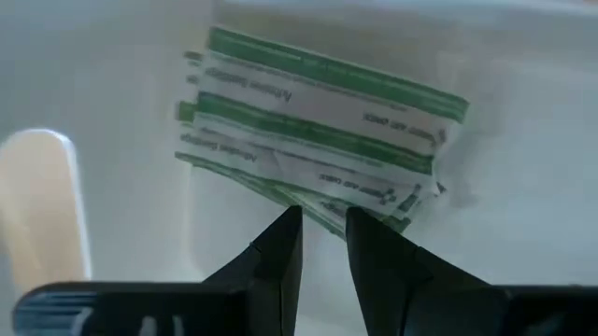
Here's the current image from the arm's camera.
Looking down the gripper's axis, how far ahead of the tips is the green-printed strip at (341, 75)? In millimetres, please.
Approximately 16 mm.
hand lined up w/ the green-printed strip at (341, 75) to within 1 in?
No.
